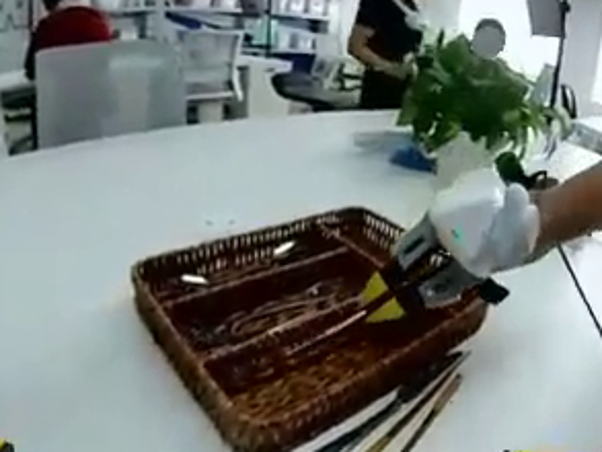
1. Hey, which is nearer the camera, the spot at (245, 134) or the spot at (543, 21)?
The spot at (245, 134) is nearer the lens.
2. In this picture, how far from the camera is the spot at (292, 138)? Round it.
The camera is 115 centimetres from the spot at (292, 138).
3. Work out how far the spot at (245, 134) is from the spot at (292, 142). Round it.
That's roughly 13 centimetres.
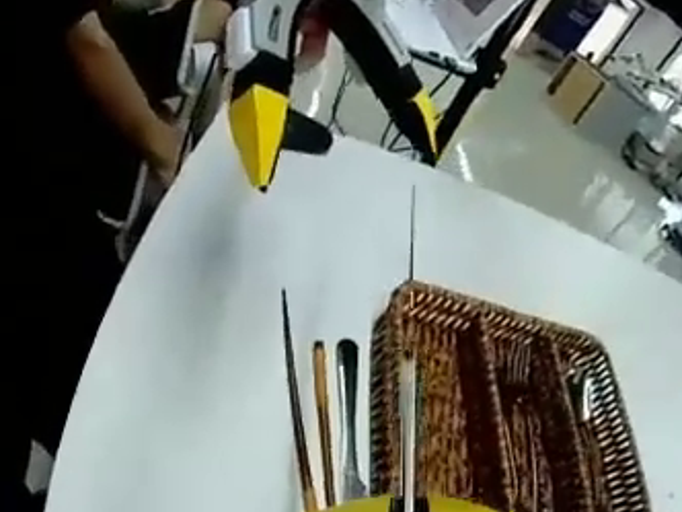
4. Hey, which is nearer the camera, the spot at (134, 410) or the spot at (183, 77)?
The spot at (134, 410) is nearer the lens.
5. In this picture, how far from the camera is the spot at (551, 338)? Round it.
The camera is 38 centimetres from the spot at (551, 338).
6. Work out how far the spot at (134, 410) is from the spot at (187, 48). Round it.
That's roughly 80 centimetres.
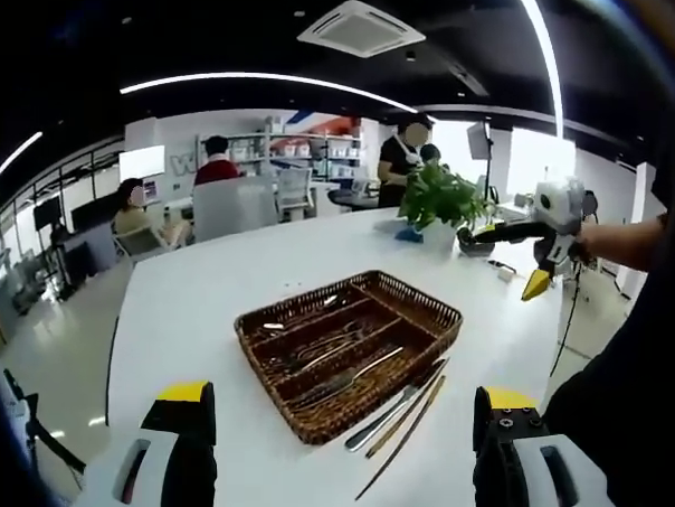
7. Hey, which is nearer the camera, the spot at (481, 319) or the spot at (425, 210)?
The spot at (481, 319) is nearer the lens.
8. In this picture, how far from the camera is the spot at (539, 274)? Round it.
The camera is 21 centimetres from the spot at (539, 274).
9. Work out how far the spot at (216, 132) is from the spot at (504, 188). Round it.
That's roughly 645 centimetres.
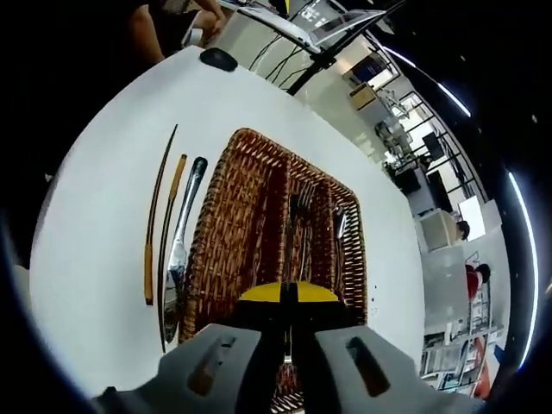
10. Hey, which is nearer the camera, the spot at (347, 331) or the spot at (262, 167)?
The spot at (347, 331) is nearer the lens.
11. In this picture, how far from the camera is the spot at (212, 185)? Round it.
The camera is 18 centimetres from the spot at (212, 185).
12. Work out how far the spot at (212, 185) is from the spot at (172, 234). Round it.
That's roughly 7 centimetres.
